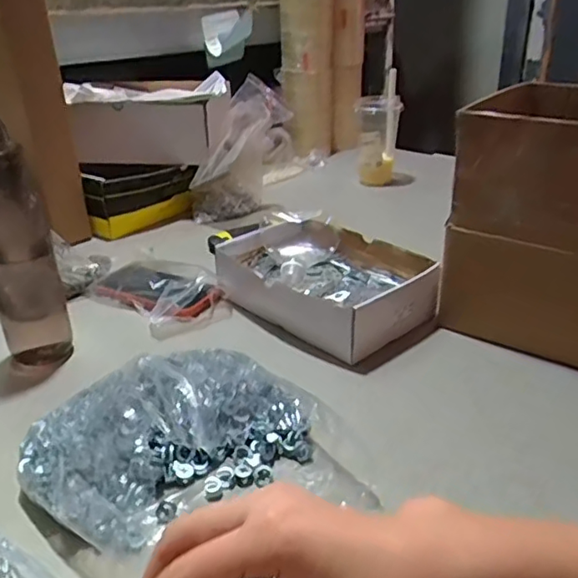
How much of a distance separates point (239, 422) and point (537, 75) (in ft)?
8.61

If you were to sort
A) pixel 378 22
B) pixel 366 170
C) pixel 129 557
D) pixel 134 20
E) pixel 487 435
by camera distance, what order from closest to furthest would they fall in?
pixel 129 557 → pixel 487 435 → pixel 134 20 → pixel 366 170 → pixel 378 22

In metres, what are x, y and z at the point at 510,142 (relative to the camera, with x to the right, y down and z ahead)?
(0.216, -0.143, 0.574)

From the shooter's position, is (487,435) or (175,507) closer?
(175,507)

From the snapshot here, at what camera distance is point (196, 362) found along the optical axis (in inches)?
20.37

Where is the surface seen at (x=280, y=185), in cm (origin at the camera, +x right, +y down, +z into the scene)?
(-1.7, -20.5, 116.9)

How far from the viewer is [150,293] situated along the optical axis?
0.72 metres

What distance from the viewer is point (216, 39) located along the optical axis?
3.849ft

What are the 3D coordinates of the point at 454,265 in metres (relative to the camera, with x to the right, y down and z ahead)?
(0.185, -0.027, 0.658)

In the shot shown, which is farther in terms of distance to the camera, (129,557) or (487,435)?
(487,435)

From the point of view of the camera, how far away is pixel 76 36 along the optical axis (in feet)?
3.38

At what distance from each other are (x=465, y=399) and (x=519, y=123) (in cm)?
26.7

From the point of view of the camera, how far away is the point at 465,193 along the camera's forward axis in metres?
0.61

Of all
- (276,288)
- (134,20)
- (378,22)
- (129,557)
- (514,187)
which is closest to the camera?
(129,557)

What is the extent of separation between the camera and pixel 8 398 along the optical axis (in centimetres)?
58.9

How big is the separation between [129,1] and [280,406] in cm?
82.7

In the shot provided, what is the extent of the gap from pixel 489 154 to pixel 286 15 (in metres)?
0.82

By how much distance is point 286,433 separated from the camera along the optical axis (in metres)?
0.50

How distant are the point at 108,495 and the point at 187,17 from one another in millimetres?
959

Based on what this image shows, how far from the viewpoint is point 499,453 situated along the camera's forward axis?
0.50 meters

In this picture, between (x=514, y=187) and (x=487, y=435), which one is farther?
(x=514, y=187)

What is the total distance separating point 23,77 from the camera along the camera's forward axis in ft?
2.63

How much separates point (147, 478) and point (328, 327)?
248 millimetres
